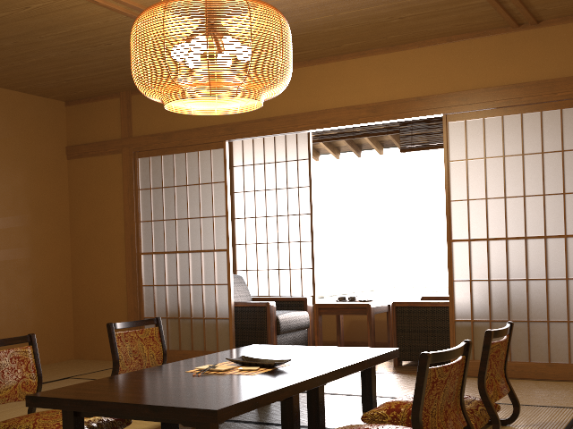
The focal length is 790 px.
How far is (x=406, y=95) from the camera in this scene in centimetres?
609

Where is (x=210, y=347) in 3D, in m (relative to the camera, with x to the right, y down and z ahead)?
(-0.94, 1.65, 9.74)

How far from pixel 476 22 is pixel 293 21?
1.29 meters

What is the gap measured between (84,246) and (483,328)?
4.11 meters

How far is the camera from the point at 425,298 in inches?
279

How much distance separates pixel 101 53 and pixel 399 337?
10.6ft

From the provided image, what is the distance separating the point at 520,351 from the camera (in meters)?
8.14

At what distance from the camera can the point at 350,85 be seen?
20.7 ft

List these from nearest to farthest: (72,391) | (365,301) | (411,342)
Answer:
1. (72,391)
2. (411,342)
3. (365,301)

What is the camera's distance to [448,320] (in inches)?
245

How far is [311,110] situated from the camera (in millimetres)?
6459

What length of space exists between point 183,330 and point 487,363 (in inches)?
267

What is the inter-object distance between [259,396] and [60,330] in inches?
185

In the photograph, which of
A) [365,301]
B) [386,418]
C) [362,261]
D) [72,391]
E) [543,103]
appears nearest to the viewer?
[72,391]

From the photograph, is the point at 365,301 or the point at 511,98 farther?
the point at 365,301

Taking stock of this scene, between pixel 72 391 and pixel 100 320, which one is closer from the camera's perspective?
pixel 72 391

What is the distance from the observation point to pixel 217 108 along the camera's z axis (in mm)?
4210

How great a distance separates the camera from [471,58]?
587 centimetres

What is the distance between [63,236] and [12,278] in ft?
2.48

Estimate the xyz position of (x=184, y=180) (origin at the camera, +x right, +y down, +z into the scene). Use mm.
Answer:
(-1395, -457, 10885)

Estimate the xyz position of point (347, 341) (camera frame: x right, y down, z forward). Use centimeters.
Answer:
(62, 130, 805)

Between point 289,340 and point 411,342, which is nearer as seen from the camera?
point 411,342

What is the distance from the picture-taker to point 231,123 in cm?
679
